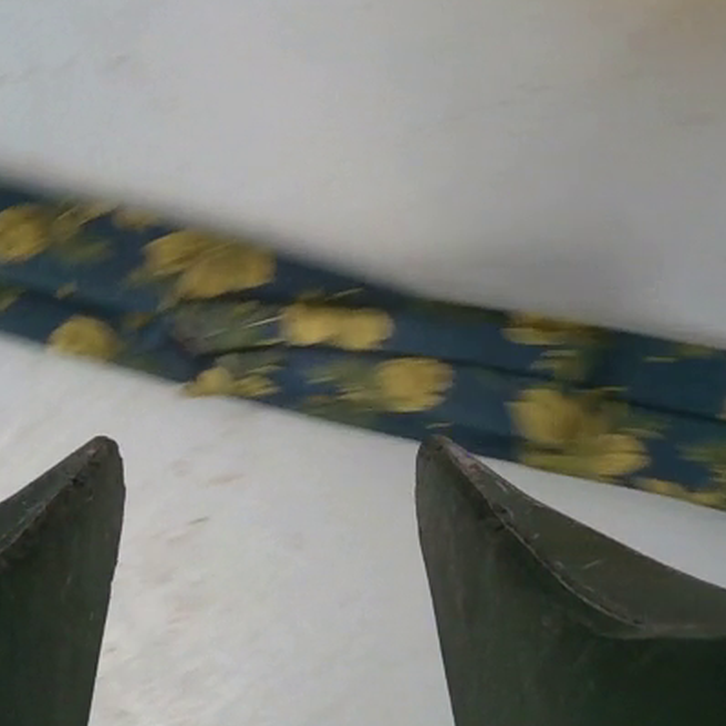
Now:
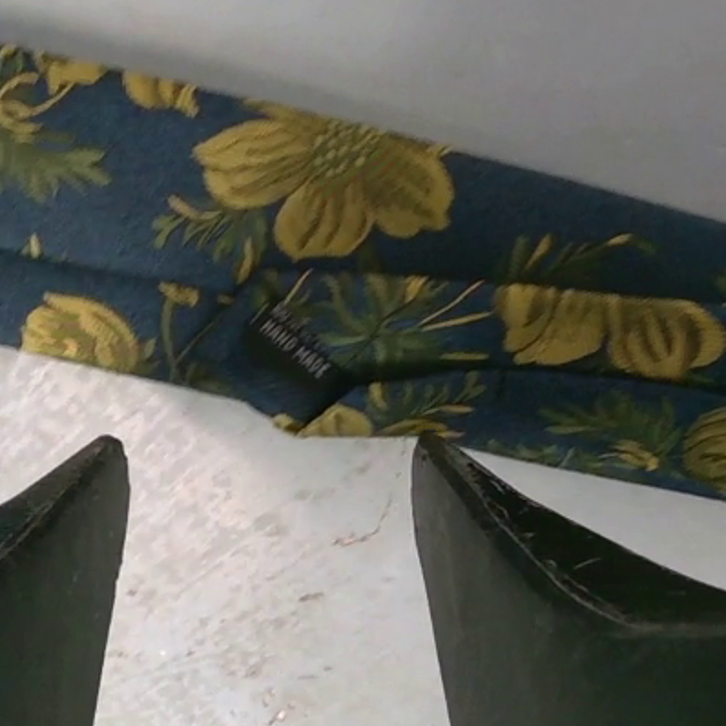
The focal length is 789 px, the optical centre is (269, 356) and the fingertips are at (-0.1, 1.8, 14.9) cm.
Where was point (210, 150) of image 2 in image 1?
[154, 246]
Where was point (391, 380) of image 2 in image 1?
[232, 355]
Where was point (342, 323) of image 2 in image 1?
[209, 326]
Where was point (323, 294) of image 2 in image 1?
[201, 311]
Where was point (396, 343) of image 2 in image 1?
[233, 335]
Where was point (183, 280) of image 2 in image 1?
[136, 308]
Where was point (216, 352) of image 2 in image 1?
[149, 345]
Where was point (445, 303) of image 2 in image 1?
[259, 313]
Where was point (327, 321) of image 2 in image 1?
[202, 326]
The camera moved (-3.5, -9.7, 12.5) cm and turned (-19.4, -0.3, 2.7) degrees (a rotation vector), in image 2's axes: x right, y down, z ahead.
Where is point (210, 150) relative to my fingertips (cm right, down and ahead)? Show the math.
In image 1: (154, 246)
Lens distortion: small
With the camera's turn undone = (154, 246) rotated by (19.4, 0.3, -2.7) degrees = (133, -45)
Shift in y = -45 - 150 = -195 px
Pixels from centre = -45 - 356 = -401 px
Depth = (focal length · move down - pixels from centre · move ahead) / shift = (789 · (-9.7) - (-401) · 12.5) / (-195) = (-7653.3 - (-5012.5)) / (-195) = -2640.8 / (-195) = 13.5 cm
Right of the camera = (x - centre x) · depth / focal length = (210 - 269) · 13.5 / 789 = -1.0 cm
Down from the camera = (y - centre y) · depth / focal length = (150 - 356) · 13.5 / 789 = -3.5 cm
From the fingertips = (right, down, depth) - fingertips = (-1.0, -3.5, 13.5) - (-0.1, 1.8, 14.9) = (-0.9, -5.3, -1.4) cm
Between the fingers? no
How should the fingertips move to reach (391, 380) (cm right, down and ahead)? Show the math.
In image 1: (232, 355)
Lens distortion: small
With the camera's turn undone = (232, 355) rotated by (19.4, 0.3, -2.7) degrees = (227, 79)
Shift in y = 79 - 380 = -301 px
Pixels from centre = 79 - 356 = -277 px
Depth = (focal length · move down - pixels from centre · move ahead) / shift = (789 · (-9.7) - (-277) · 12.5) / (-301) = (-7653.3 - (-3462.5)) / (-301) = -4190.8 / (-301) = 13.9 cm
Right of the camera = (x - centre x) · depth / focal length = (391 - 269) · 13.9 / 789 = 2.1 cm
Down from the camera = (y - centre y) · depth / focal length = (380 - 356) · 13.9 / 789 = 0.4 cm
From the fingertips = (right, down, depth) - fingertips = (2.1, 0.4, 13.9) - (-0.1, 1.8, 14.9) = (2.2, -1.4, -1.0) cm
Between the fingers? maybe
